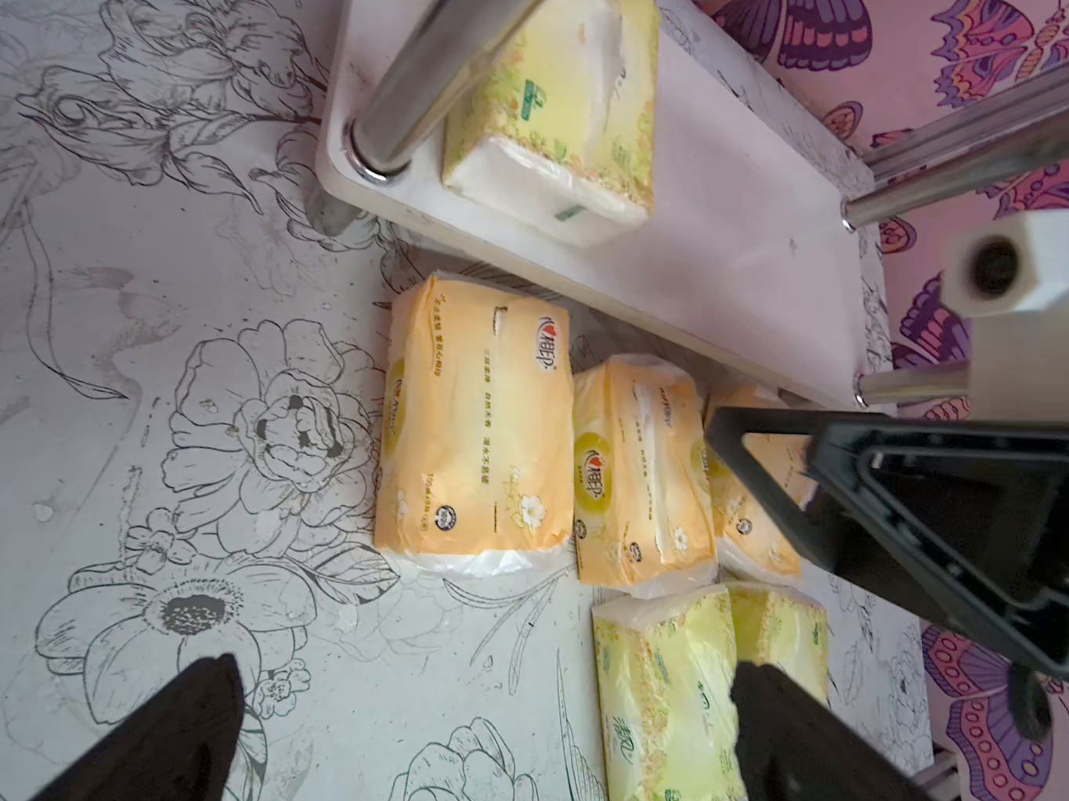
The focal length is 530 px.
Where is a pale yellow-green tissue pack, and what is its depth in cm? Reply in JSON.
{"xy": [552, 132], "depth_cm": 21.8}
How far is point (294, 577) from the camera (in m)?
0.241
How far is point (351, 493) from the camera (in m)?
0.261
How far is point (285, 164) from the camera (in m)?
0.266
